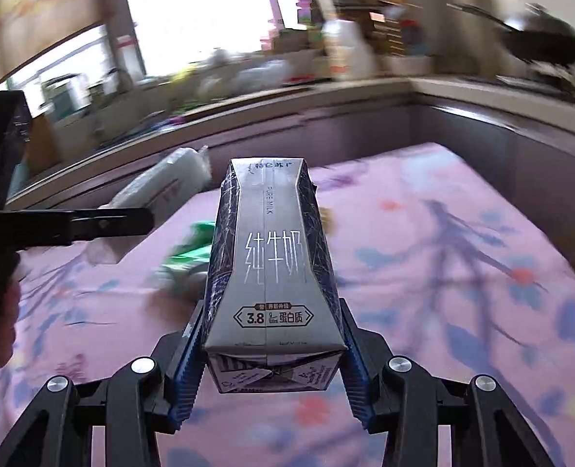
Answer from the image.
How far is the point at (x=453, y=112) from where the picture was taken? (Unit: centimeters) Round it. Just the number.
67
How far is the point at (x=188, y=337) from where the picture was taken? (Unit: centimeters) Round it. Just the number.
9
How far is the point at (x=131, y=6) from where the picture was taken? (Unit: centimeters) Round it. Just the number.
96
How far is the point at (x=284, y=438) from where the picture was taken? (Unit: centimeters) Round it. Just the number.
17
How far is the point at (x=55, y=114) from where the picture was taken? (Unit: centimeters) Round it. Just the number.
99
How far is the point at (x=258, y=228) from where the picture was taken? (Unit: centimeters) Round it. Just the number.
12
